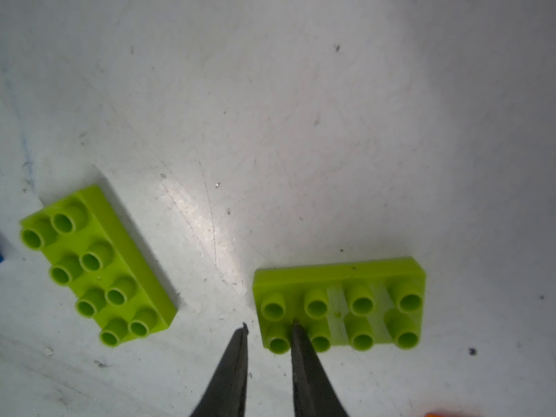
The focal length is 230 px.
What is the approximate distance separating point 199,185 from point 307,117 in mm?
45

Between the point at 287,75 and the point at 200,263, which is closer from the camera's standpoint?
the point at 287,75

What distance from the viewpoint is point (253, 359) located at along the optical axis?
0.381ft

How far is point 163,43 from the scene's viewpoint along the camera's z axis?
74 mm

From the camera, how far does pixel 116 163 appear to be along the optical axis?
3.43 inches

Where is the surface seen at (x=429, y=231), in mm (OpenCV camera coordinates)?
(58, 8, 91)

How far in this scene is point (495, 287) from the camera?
3.86 inches

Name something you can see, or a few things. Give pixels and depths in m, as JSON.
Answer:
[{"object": "lime-green studded plastic brick", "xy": [340, 307], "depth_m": 0.092}]

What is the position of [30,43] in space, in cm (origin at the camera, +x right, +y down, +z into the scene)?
(-8.3, -5.1, 7.5)

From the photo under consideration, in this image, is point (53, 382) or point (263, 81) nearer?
point (263, 81)

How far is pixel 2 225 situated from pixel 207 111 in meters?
0.105

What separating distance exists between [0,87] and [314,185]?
0.383ft

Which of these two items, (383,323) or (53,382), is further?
(53,382)

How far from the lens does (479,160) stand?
3.24 inches

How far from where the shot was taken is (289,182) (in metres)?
0.087

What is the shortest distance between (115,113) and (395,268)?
0.378ft

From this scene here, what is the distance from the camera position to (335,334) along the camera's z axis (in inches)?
3.77

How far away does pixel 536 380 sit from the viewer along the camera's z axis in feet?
0.369
